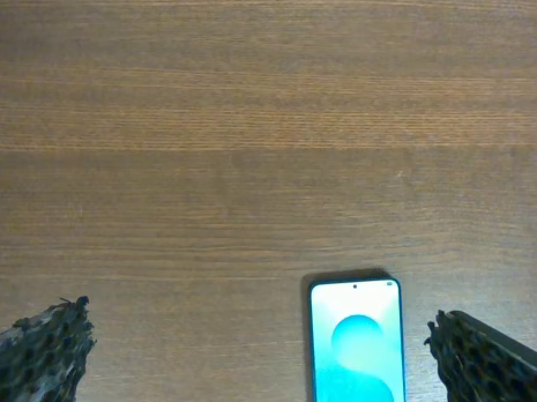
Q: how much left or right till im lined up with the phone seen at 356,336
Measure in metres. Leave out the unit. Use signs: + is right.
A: 0.071
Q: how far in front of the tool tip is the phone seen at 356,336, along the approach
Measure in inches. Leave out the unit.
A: 5.8
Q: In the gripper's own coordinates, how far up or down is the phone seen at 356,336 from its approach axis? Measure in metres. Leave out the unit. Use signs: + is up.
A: -0.162
